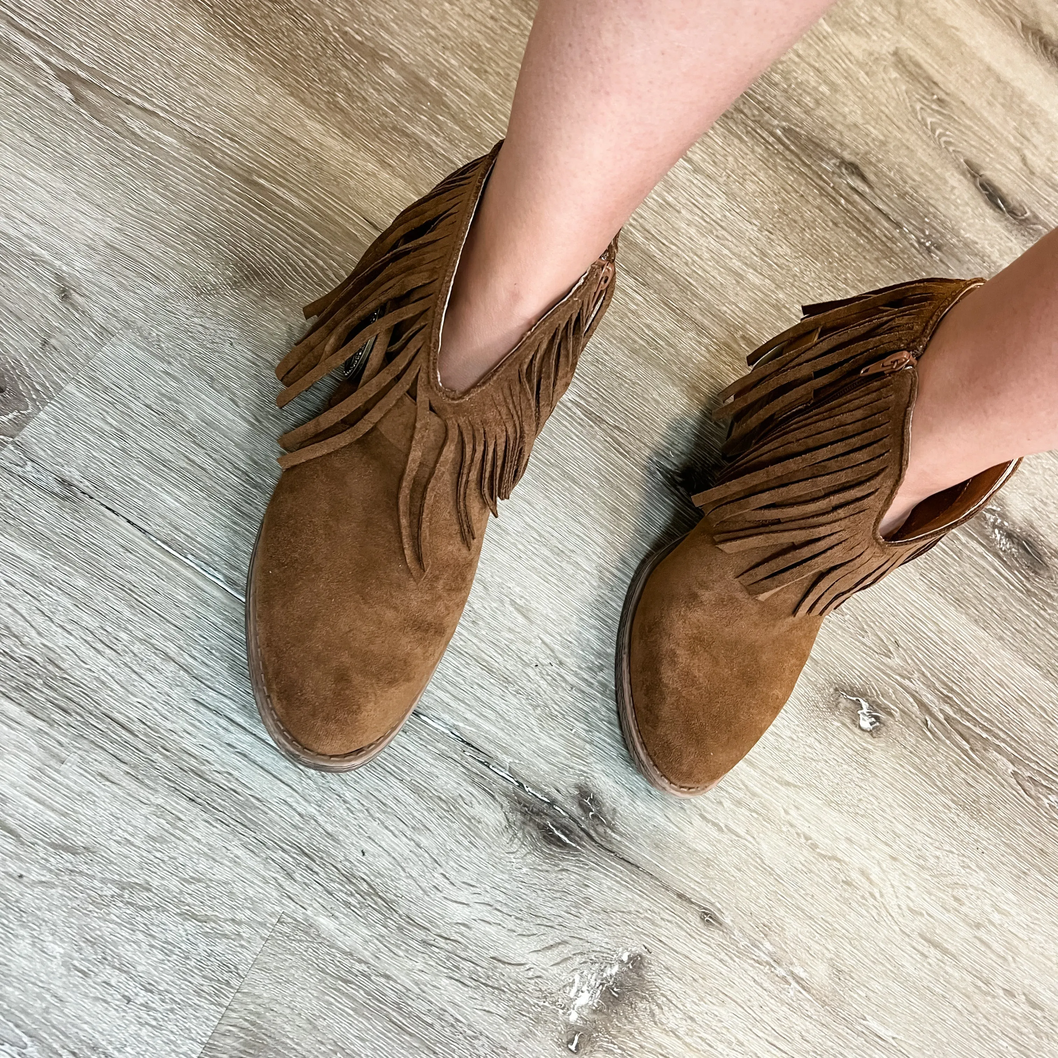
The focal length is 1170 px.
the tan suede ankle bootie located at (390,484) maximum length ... 25.0 centimeters
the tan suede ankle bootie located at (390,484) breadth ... 8.3 centimeters
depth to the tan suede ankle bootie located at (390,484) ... 45.3 centimeters
